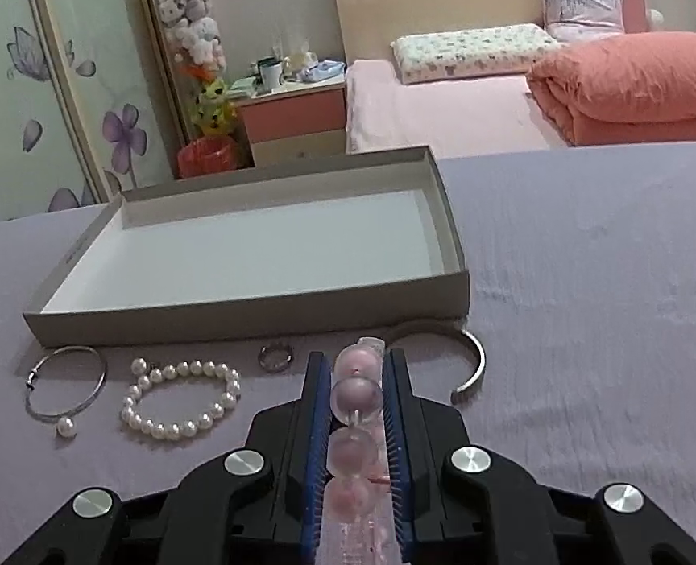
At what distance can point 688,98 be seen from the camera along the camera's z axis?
954mm

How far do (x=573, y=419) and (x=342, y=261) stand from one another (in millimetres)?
205

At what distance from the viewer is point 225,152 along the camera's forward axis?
6.601ft

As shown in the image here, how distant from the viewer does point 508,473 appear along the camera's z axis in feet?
0.234

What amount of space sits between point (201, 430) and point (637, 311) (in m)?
0.271

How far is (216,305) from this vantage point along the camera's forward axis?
300 millimetres

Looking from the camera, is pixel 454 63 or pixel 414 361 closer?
pixel 414 361

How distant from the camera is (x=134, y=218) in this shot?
19.21 inches

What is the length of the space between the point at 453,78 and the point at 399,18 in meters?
0.495

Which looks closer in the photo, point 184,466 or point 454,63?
point 184,466

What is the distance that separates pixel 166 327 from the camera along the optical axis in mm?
315

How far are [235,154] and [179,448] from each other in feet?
6.512

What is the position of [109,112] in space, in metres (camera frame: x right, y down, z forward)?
(-0.918, -0.635, 1.673)

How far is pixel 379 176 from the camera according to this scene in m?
0.457

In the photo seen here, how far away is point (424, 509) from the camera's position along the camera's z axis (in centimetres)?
6.9

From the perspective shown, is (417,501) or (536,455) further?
(536,455)

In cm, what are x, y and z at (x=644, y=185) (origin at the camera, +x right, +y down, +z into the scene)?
(27.3, -8.4, 39.3)

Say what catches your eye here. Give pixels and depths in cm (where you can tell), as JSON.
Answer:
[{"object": "grey tray", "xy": [243, 303], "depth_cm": 29.7}, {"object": "pink bead bracelet", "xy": [354, 397]}]
